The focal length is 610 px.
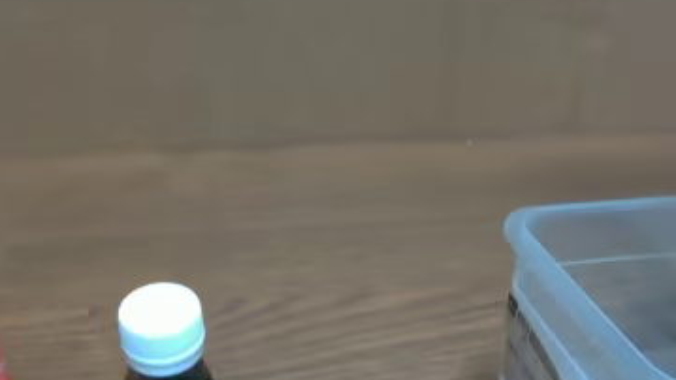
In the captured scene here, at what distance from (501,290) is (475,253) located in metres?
0.045

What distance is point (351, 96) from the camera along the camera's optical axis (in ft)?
2.018

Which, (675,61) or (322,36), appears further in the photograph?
(675,61)

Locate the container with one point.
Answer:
[609,315]

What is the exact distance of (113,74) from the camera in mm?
559

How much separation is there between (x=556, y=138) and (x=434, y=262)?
11.26 inches

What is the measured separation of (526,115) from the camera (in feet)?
2.167

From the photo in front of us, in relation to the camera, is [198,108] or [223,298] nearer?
[223,298]

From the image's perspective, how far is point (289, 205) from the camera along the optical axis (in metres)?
0.508

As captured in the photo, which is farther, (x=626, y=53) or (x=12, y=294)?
(x=626, y=53)

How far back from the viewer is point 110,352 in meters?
0.342

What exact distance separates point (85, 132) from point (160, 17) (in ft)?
0.439

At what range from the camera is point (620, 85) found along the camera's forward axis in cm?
66.6

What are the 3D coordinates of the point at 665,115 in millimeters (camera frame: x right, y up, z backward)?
(345, 78, -693)

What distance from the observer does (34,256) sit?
425 mm

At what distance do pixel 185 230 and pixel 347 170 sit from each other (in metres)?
0.172

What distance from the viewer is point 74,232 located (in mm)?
456

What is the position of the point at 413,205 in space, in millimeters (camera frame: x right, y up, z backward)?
(61, -14, -517)
